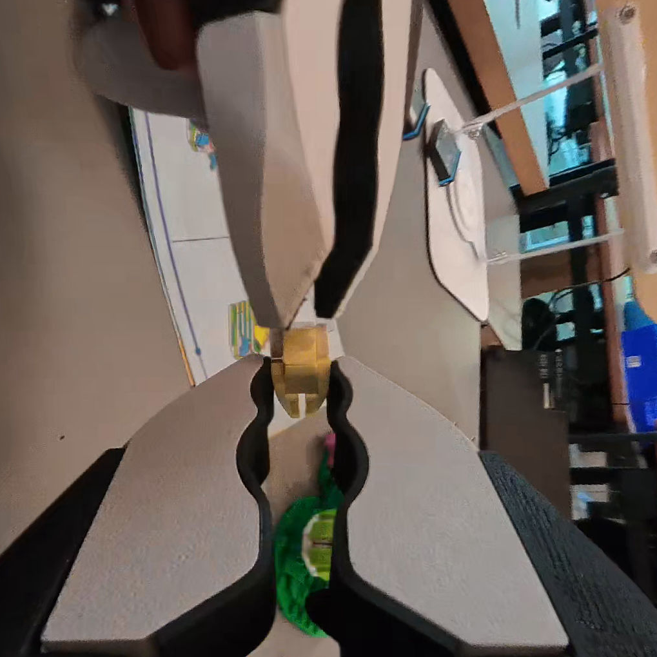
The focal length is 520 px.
Which of these is closer to the viewer: point (316, 159) or point (656, 563)?
Answer:
Point (316, 159)
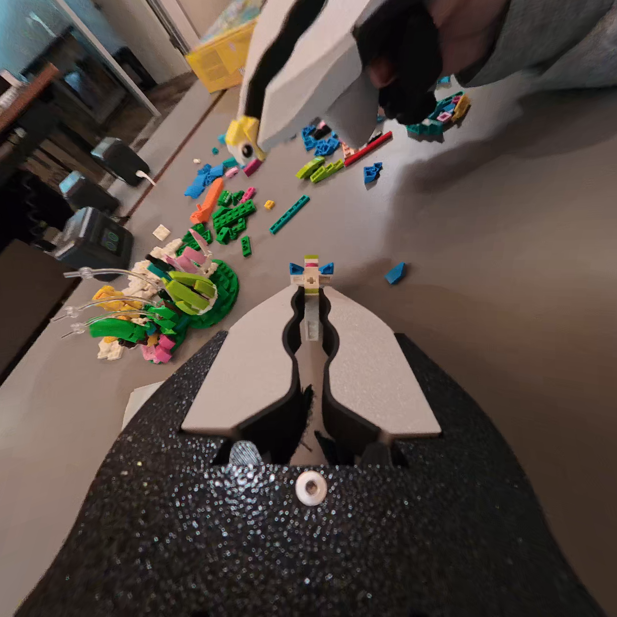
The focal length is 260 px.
Which of these is closer to the viewer: point (345, 458) or point (126, 133)?
Answer:
Point (345, 458)
